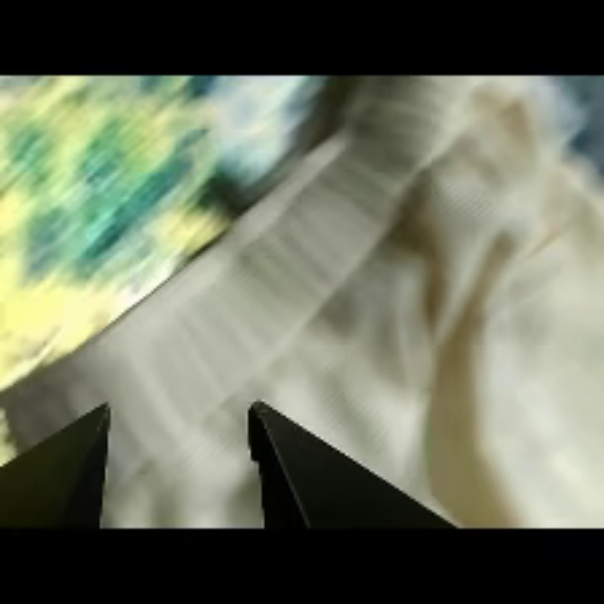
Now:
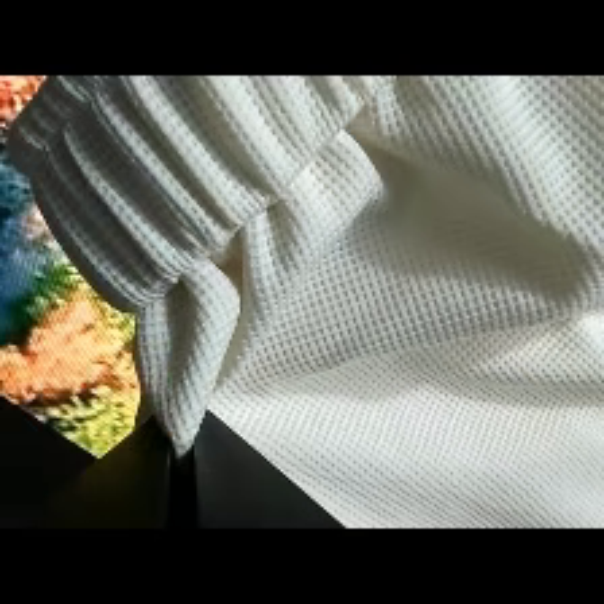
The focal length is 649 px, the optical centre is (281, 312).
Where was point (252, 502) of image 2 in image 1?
on the gripper
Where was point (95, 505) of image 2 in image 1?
on the gripper
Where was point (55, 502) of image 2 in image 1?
on the gripper
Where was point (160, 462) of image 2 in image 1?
on the gripper
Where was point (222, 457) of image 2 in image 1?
on the gripper
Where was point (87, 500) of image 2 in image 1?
on the gripper
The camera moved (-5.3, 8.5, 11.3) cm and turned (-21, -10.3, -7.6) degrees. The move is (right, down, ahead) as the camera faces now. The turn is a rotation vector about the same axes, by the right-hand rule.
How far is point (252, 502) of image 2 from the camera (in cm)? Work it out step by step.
In image 1: it moves with the camera, so can't triangulate
Depth by eye: about 10.7 cm
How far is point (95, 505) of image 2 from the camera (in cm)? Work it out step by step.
In image 1: it moves with the camera, so can't triangulate
Depth by eye: about 10.5 cm
